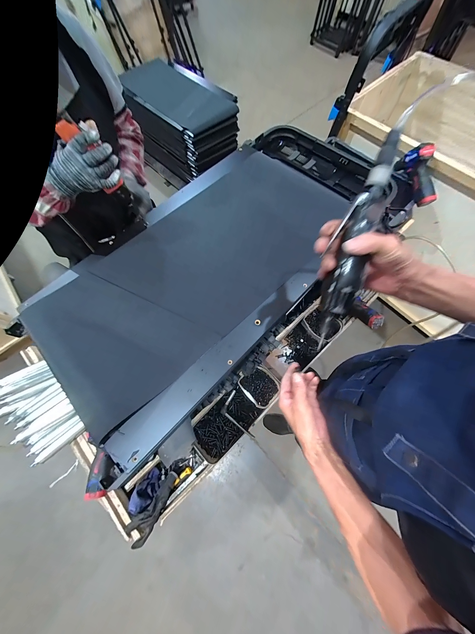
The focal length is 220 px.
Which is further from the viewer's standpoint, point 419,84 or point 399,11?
point 419,84

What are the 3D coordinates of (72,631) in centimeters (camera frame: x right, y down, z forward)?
(-84.3, 160.8, 111.4)

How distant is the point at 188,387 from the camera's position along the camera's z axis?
17.96 inches

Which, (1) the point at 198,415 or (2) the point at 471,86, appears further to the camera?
(2) the point at 471,86

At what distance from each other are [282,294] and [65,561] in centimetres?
161.8

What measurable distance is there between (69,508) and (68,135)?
1.620 meters

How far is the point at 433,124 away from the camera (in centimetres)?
117.1

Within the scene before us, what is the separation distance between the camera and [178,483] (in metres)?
0.697

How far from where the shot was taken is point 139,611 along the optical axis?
3.339 feet

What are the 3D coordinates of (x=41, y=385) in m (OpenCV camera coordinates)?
(-0.663, 0.233, 0.736)

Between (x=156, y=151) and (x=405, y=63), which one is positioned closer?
(x=405, y=63)

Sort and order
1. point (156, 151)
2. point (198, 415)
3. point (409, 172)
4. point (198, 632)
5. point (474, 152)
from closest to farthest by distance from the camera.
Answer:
point (198, 415), point (409, 172), point (198, 632), point (474, 152), point (156, 151)

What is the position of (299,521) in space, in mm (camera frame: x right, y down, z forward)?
(305, 1001, 1063)

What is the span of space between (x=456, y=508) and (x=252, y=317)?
386 millimetres

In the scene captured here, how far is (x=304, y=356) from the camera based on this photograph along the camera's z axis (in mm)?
785

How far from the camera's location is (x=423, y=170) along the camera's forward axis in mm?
803

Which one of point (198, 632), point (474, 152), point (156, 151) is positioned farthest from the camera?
point (156, 151)

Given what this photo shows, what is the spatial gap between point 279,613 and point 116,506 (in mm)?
963

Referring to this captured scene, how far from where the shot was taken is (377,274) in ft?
1.055

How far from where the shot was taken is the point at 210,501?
1130 mm

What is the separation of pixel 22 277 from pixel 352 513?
2332 mm

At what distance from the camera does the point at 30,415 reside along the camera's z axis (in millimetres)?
712

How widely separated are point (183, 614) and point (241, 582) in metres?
0.311
